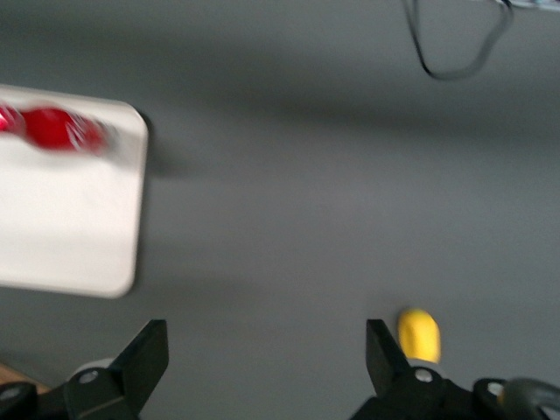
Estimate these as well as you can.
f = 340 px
Q1. how much do we shift the wrist sideways to center the fingers on the bottle
Report lengths in inches. Positive means left.
A1. +9.1

Q2. How far is the bottle beyond where the jaws currently end, along the gripper axis, in inches?
A2. 7.9

